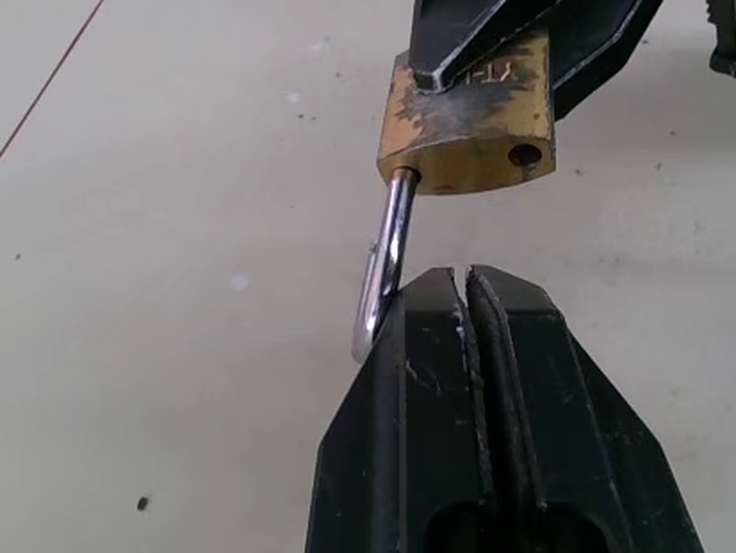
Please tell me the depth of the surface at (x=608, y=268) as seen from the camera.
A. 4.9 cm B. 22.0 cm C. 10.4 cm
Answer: B. 22.0 cm
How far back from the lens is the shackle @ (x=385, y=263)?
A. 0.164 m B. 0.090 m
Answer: B. 0.090 m
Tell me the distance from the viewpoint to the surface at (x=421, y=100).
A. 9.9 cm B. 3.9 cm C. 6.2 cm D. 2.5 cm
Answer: A. 9.9 cm
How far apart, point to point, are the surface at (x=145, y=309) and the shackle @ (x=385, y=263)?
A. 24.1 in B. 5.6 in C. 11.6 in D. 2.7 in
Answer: B. 5.6 in
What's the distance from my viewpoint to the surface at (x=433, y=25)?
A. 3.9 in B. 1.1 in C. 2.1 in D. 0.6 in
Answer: A. 3.9 in
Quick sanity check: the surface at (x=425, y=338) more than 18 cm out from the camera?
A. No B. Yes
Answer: A. No
